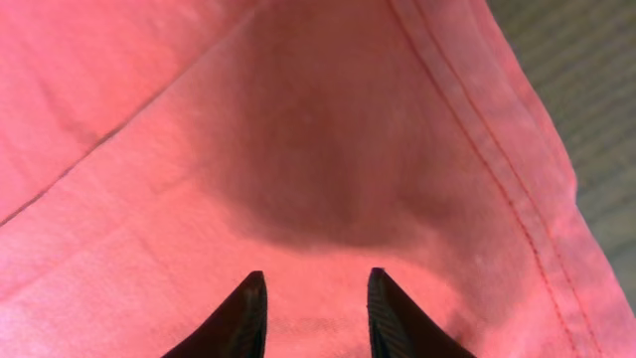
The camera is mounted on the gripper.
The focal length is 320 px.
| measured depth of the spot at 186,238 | 0.125 m |
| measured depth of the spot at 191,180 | 0.119 m |
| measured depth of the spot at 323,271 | 0.119 m |
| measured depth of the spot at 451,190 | 0.106 m |
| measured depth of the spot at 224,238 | 0.122 m |
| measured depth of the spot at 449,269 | 0.112 m |
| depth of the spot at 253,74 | 0.108 m |
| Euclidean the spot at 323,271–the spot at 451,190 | 0.054 m |
